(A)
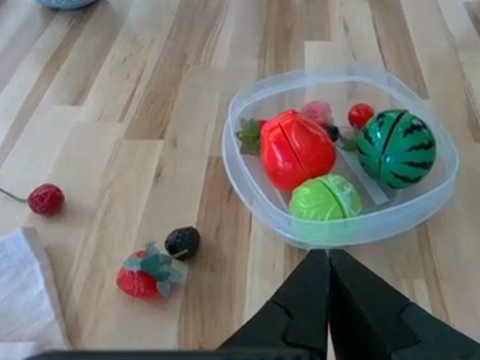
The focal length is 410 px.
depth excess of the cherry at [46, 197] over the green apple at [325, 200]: 6 cm
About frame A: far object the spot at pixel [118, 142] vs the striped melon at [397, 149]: The spot at pixel [118, 142]
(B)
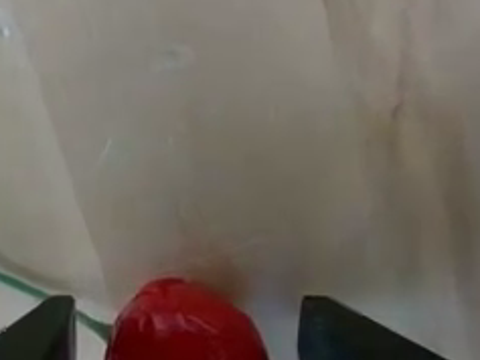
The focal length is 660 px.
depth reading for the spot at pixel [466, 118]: 11 cm
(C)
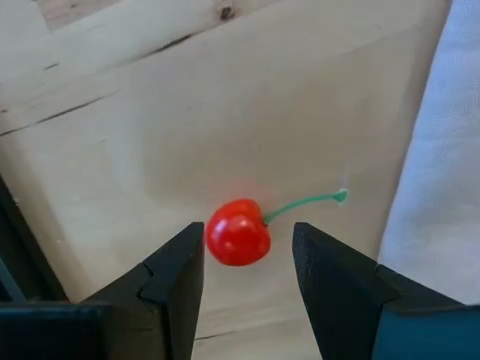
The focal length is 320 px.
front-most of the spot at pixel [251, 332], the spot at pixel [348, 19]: The spot at pixel [348, 19]
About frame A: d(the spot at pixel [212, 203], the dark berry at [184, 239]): 5 cm
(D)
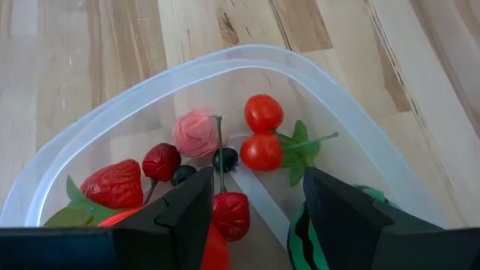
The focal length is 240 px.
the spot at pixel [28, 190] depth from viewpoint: 15 cm
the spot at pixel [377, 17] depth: 22 cm
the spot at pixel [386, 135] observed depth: 18 cm
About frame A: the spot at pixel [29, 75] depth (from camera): 47 cm
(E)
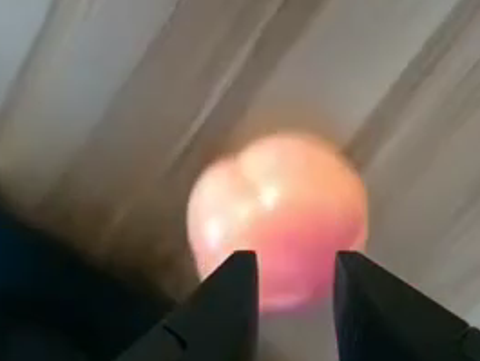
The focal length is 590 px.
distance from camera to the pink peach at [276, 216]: 16 cm
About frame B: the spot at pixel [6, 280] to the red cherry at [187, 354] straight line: 4 cm
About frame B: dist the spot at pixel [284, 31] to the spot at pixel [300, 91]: 1 cm
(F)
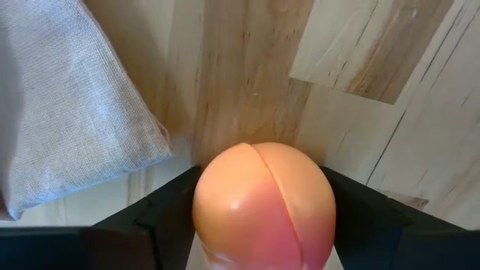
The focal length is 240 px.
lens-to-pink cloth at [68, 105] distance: 9 cm
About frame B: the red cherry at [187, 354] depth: 10 cm
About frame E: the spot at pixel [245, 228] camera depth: 16 cm
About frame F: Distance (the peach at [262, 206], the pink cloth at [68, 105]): 8 cm
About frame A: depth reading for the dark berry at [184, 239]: 30 cm
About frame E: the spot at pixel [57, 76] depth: 18 cm
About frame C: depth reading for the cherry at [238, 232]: 12 cm
